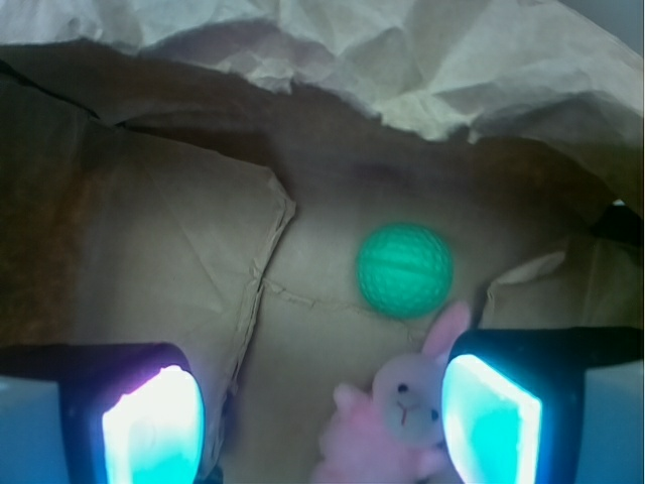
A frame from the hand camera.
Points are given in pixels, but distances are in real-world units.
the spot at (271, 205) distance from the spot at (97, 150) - 3 inches
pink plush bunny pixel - (397, 413)
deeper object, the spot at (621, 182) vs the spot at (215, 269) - the spot at (215, 269)
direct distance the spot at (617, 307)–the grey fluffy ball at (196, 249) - no grey fluffy ball visible
